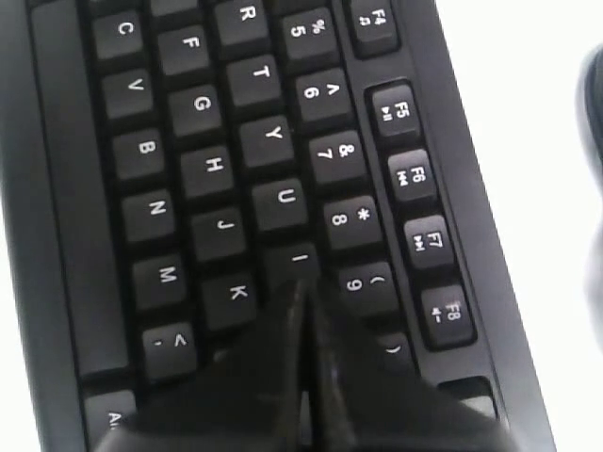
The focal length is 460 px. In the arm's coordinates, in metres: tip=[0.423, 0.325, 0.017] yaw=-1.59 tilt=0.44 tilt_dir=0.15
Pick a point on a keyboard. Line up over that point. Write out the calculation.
Keyboard: pixel (214, 151)
Going straight down, the gripper lands at: (308, 330)
Offset right in the image ≈ -0.029 m
Offset up in the image ≈ 0.051 m
Image right, in the arm's axes = (cos(yaw), sin(yaw)) = (cos(-1.59), sin(-1.59)) = (-0.019, -1.000)
Image up, in the arm's axes = (-sin(yaw), cos(yaw)) = (1.000, -0.019)
Move = offset right × image right + offset up × image up = -0.029 × (-0.019, -1.000) + 0.051 × (1.000, -0.019) = (0.052, 0.028) m
Goal = tip + move = (0.423, 0.325) + (0.052, 0.028) = (0.475, 0.353) m
Length of the move = √(0.052² + 0.028²) = 0.059 m
Lined up before the move (within 0.02 m)? 0.059 ≥ 0.02, so no
